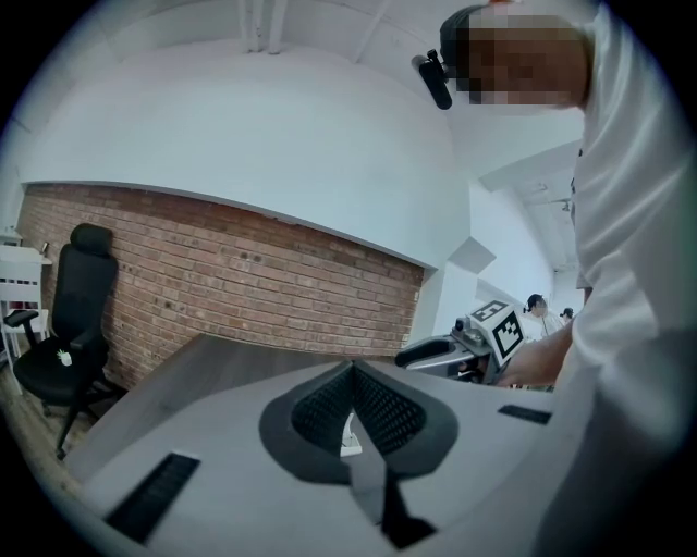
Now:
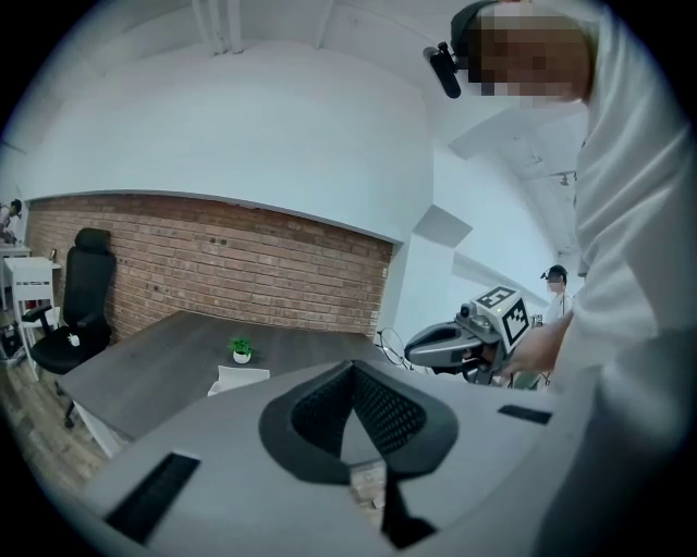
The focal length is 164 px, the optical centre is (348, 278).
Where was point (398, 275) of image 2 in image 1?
[432, 301]
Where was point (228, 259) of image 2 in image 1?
[261, 278]
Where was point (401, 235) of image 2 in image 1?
[436, 262]
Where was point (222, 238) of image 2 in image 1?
[256, 254]
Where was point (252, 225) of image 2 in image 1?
[291, 243]
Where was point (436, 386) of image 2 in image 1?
on the gripper
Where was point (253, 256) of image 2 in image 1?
[291, 276]
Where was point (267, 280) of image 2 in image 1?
[305, 303]
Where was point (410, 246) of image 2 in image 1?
[444, 273]
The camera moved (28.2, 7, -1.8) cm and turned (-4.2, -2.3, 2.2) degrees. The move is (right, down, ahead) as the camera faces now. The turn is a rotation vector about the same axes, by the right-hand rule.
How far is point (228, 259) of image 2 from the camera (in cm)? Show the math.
Same point in image 1: (261, 278)
Lens distortion: too large to triangulate
Estimated depth ≈ 82.9 cm
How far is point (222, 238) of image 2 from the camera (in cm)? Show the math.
Same point in image 1: (256, 254)
Lens distortion: too large to triangulate
Estimated depth ≈ 80.9 cm
